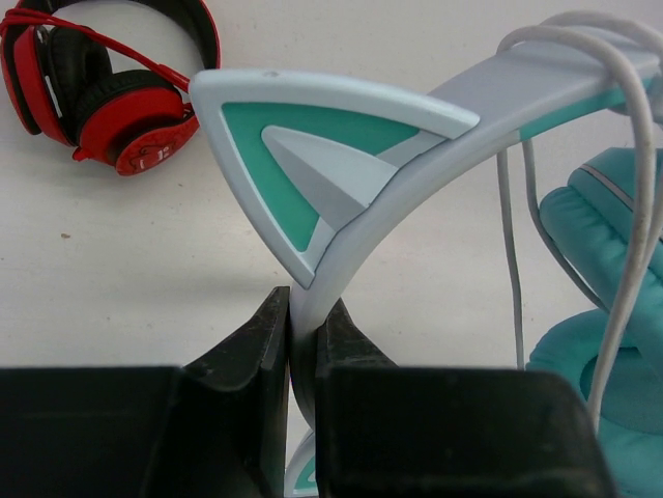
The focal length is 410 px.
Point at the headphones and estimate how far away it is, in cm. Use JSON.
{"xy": [125, 119], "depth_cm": 29.5}
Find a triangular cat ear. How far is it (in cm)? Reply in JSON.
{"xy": [309, 145], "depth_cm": 8.1}
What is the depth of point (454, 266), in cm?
47.3
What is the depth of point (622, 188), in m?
0.106
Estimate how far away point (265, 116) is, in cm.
7.9
